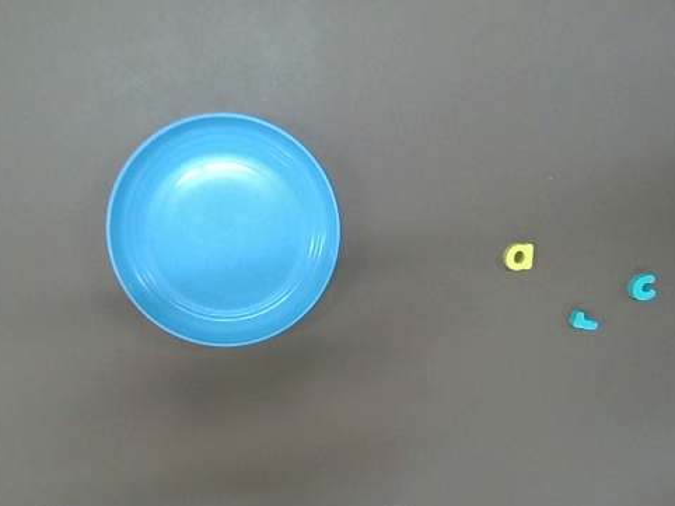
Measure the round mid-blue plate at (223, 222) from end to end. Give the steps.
True size ≈ 19.6 cm
Edges: (107, 229), (339, 229)
Size in pixels = 339 − 107 = 232 px
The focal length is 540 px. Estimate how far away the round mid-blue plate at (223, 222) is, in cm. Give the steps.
Depth = focal length × true size ÷ size in pixels = 540 × 19.6 ÷ 232 = 45.6 cm
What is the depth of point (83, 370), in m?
0.511
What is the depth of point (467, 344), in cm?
52.4
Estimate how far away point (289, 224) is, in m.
0.477
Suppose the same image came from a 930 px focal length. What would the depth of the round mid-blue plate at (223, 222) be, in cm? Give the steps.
Depth = focal length × true size ÷ size in pixels = 930 × 19.6 ÷ 232 = 78.6 cm
